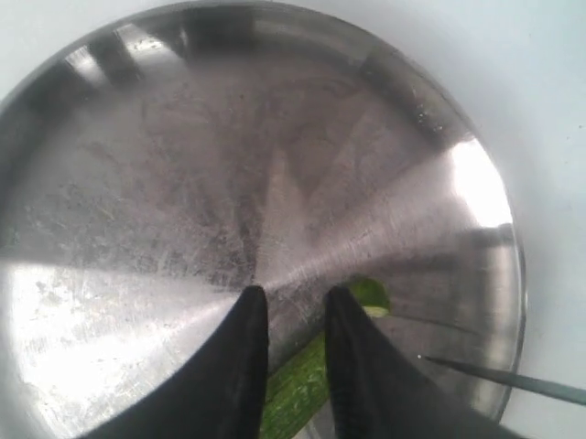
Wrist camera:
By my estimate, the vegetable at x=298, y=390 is 0.189 m from the camera.
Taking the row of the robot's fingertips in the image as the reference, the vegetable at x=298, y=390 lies below it.
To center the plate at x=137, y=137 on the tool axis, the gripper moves 0.071 m to the left and 0.026 m up.
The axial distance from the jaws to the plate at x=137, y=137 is 0.100 m.
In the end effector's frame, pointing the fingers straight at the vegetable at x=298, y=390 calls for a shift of 0.001 m to the right and 0.069 m down.
